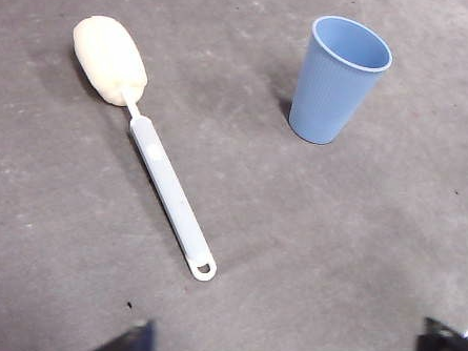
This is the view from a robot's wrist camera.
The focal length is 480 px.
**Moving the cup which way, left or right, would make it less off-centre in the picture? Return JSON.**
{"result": "left"}

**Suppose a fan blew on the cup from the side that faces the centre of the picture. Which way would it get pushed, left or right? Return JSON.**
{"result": "right"}

